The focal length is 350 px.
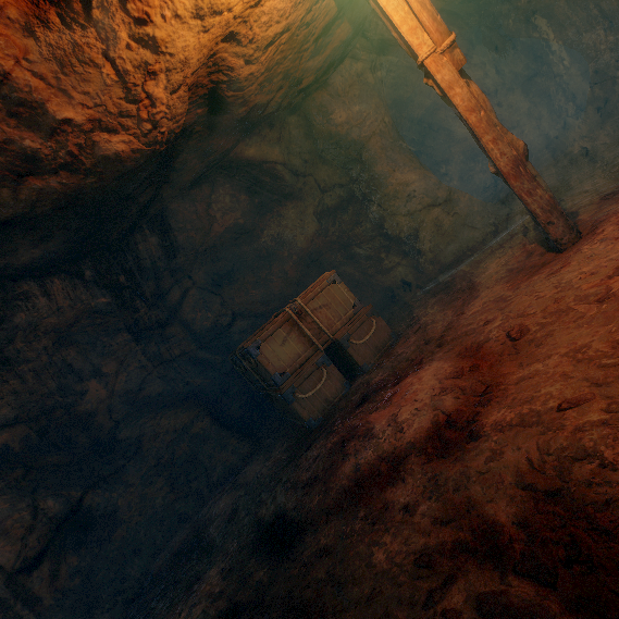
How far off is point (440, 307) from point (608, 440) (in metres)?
4.43

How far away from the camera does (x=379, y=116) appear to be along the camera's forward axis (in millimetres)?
8066

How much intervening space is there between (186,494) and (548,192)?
748 cm

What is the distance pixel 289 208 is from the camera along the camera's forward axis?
9.27 meters

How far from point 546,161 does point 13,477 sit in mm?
14631

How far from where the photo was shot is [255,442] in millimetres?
6730

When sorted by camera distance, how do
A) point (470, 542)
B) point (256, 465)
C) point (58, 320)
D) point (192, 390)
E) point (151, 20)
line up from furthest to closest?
point (192, 390) → point (58, 320) → point (256, 465) → point (151, 20) → point (470, 542)

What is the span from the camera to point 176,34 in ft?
12.1

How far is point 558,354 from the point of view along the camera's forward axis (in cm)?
267

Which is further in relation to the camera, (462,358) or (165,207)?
(165,207)

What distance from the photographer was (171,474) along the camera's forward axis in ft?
21.9

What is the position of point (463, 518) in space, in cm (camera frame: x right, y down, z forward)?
(98, 132, 210)

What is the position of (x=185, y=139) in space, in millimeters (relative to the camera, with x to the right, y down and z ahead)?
(-2188, -2998, 6410)

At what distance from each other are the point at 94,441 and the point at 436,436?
7445 millimetres

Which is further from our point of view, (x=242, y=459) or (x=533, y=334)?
(x=242, y=459)

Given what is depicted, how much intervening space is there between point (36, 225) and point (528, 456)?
22.2 feet

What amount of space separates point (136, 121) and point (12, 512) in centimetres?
577

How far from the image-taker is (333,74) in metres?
7.60

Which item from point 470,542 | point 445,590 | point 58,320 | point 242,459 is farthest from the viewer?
point 58,320

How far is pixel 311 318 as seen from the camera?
5.78m

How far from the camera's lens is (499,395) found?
111 inches

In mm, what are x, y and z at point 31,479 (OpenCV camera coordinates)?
(-4675, 2865, 5930)

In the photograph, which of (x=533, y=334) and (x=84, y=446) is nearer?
(x=533, y=334)
